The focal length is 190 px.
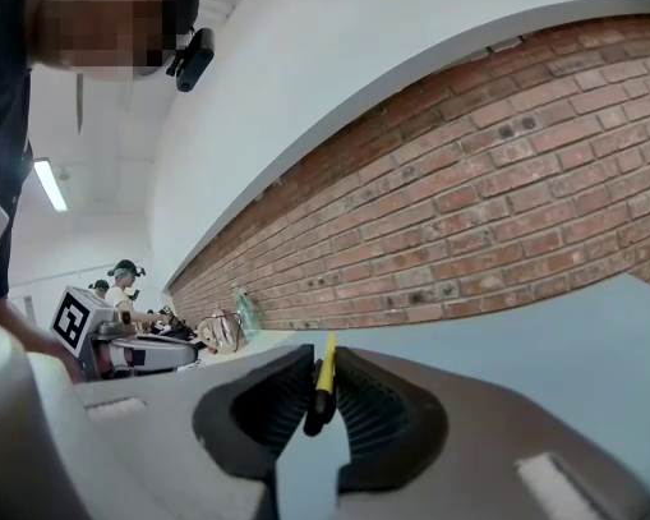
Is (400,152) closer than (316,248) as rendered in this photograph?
Yes

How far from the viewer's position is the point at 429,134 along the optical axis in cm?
42.9

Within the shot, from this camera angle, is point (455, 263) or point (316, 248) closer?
point (455, 263)

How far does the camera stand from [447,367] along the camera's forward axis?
32.9 cm

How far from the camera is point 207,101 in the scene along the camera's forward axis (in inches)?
32.79

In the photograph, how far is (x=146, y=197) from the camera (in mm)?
2609

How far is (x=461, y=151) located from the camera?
0.395 meters

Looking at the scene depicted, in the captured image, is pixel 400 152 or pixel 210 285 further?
pixel 210 285

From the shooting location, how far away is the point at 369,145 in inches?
20.89

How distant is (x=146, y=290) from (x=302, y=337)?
371.5 centimetres

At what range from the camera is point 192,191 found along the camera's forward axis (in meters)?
1.080

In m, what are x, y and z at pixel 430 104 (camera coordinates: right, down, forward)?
(0.291, -0.421, 0.402)

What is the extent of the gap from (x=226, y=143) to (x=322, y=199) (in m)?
0.552

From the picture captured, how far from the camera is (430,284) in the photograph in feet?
1.669

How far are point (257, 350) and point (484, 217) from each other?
92.4 cm

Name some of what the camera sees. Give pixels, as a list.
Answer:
- knife (322, 385)

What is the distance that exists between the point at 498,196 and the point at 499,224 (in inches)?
2.71

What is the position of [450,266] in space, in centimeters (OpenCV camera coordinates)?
(33.5, 1.9, 47.0)
